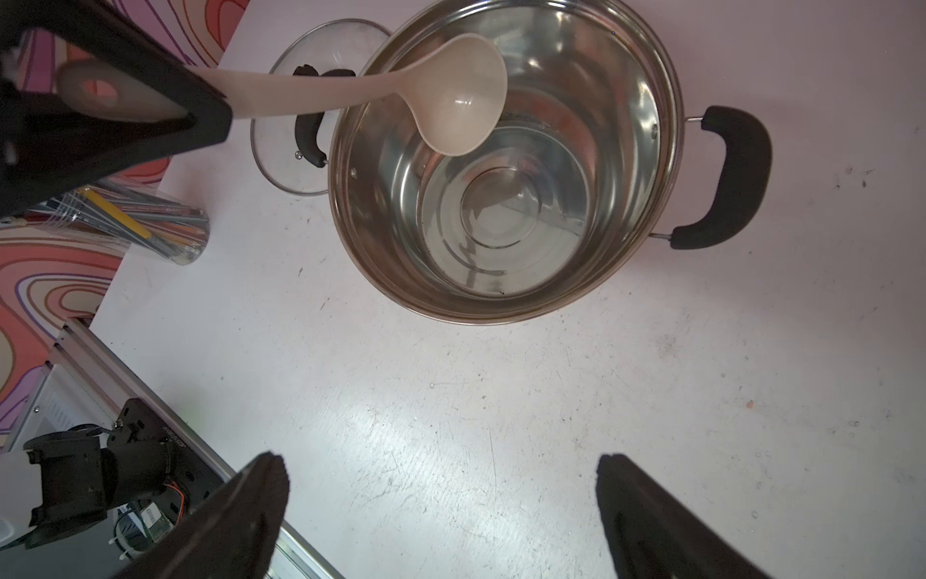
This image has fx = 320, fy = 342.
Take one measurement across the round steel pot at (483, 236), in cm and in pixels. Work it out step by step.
True span ≈ 26.3 cm
Edges: (331, 161), (677, 161)
Span in pixels = 677 − 331 = 346 px
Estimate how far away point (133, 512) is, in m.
0.40
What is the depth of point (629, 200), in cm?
24.5
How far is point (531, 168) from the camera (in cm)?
35.3
